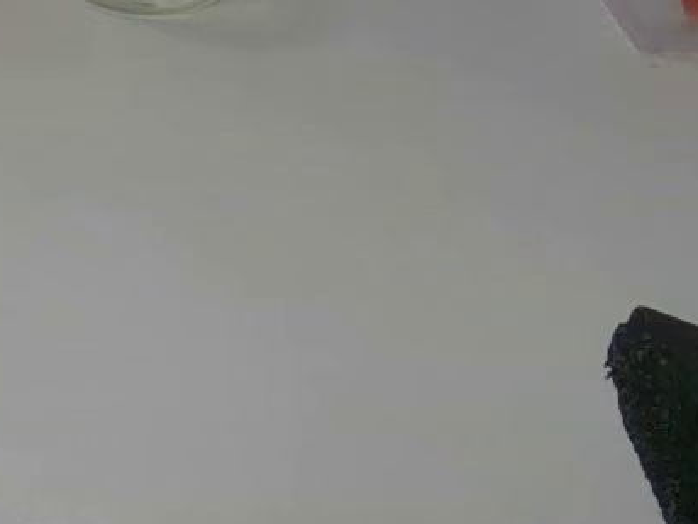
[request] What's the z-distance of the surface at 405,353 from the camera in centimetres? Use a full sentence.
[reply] From the viewpoint of this photo, the surface at 405,353 is 32.9 centimeters away.
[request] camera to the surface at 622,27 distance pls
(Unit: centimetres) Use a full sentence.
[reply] The distance from the camera to the surface at 622,27 comes out to 51.9 centimeters.
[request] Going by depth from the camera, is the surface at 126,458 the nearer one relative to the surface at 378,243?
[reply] Yes.
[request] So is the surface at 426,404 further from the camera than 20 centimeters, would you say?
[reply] Yes.
